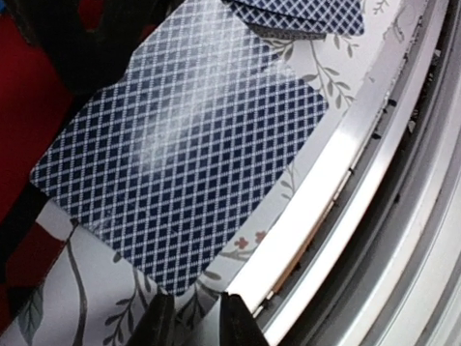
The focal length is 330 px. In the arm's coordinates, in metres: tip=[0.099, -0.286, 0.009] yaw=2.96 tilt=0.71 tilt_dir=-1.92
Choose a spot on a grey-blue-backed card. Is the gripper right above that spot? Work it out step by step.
Grey-blue-backed card: pixel (174, 153)
Going straight down, the gripper lands at: (196, 305)
Error right in the picture ≈ -0.008 m
Error up in the picture ≈ 0.048 m
Picture right, in the arm's axes = (cos(yaw), sin(yaw)) = (cos(2.96), sin(2.96)) = (-0.984, 0.181)
Picture up, in the arm's axes = (-sin(yaw), cos(yaw)) = (-0.181, -0.984)
Move = error right * picture right + error up * picture up = -0.008 * (-0.984, 0.181) + 0.048 * (-0.181, -0.984) = (-0.001, -0.049) m
Goal = tip + move = (0.099, -0.286) + (-0.001, -0.049) = (0.098, -0.335) m
Length of the move = sqrt((-0.001)^2 + (-0.049)^2) = 0.049 m
Lined up (within 0.02 m)? 0.049 >= 0.02, so no
